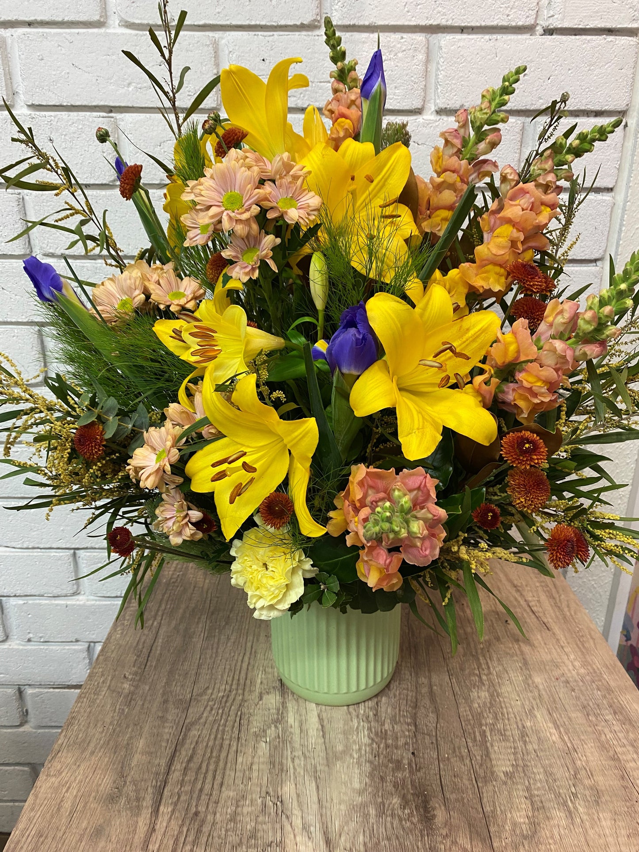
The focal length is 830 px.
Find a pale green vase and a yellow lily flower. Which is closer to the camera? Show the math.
Pale green vase: pixel (336, 653), depth ≈ 83.4 cm
Yellow lily flower: pixel (427, 369), depth ≈ 65.5 cm
Comparison: 65.5 < 83.4
Closer to the camera: yellow lily flower
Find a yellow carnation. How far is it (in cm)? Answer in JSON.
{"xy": [269, 571], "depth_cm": 71.8}
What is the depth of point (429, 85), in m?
1.021
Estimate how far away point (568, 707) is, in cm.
88.1
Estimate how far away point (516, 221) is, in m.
0.660
